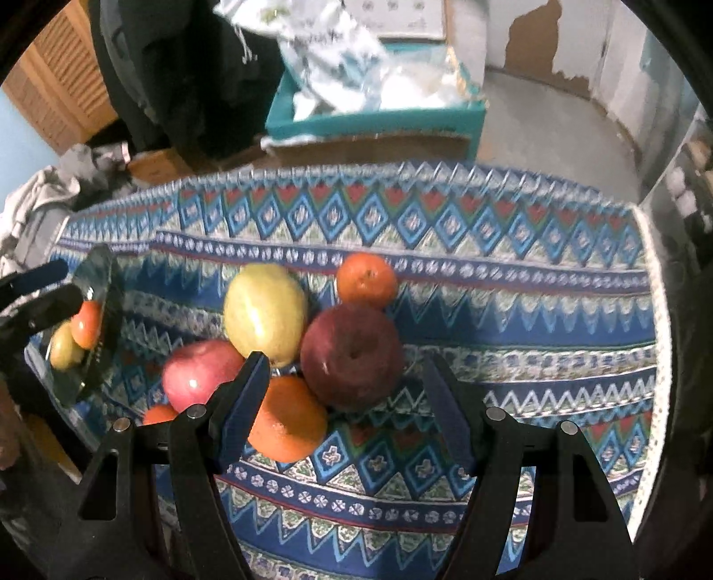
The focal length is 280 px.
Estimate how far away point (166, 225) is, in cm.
27.1
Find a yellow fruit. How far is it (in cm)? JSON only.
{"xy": [266, 303], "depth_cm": 18.0}
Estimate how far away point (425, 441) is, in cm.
17.9
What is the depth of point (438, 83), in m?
0.325
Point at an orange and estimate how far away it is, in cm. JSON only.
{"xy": [288, 429], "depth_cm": 15.2}
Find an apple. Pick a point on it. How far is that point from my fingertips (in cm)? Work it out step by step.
Where the fingertips would meet: pixel (347, 364), depth ≈ 12.9 cm
Apple: pixel (352, 351), depth ≈ 16.3 cm
Ahead = object depth - fingertip depth = 16.3 - 12.9 = 3.4 cm
Right of the fingertips ≈ 0.4 cm
Down from the fingertips ≈ 0.1 cm
Total distance = √(ahead² + right² + down²) = √(3.4² + 0.4² + 0.1²) = 3.4 cm
